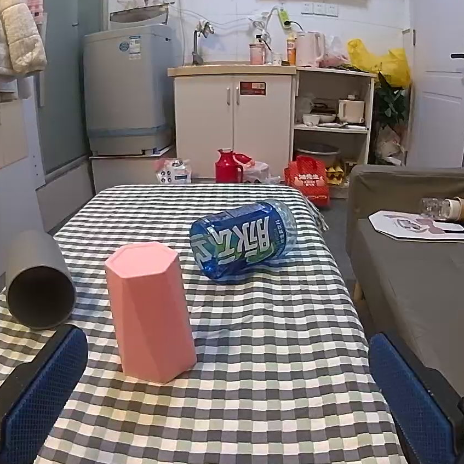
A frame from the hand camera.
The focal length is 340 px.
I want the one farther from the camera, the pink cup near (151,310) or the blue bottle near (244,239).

the blue bottle

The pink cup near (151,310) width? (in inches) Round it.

2 inches

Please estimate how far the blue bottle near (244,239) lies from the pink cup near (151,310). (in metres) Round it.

0.16 metres

